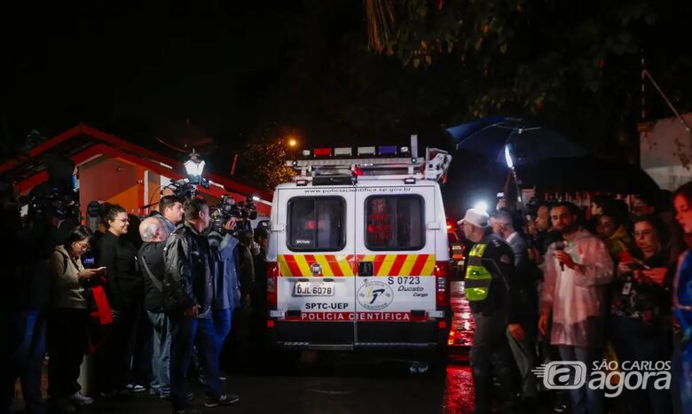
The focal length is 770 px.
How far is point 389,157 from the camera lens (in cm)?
905

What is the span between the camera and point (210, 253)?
7.21 m

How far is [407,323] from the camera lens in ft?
28.4

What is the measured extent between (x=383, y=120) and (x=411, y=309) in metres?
9.00

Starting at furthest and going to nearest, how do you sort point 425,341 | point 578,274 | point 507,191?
point 507,191 > point 425,341 > point 578,274

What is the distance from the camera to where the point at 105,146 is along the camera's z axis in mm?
16234

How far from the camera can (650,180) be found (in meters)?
8.51

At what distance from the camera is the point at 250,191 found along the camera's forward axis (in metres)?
19.5

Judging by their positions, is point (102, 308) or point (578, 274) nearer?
point (578, 274)

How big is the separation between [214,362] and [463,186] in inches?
1246

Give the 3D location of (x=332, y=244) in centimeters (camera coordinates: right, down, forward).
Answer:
(-16, 43, 891)

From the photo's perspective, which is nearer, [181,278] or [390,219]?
[181,278]

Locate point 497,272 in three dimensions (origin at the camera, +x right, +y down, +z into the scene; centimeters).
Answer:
(131, 57, 663)

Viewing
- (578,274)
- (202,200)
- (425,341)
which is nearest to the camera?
(578,274)

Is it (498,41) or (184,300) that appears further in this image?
(498,41)

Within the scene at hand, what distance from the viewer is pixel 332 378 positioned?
28.9ft

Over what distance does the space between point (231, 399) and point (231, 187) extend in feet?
39.9

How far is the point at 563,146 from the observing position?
9.62 m

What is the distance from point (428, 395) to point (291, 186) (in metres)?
2.87

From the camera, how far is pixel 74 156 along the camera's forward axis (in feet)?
53.7

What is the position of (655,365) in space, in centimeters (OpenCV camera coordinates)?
(242, 124, 602)

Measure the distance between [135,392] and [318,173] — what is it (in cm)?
319

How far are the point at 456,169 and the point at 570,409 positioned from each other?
29.6 m
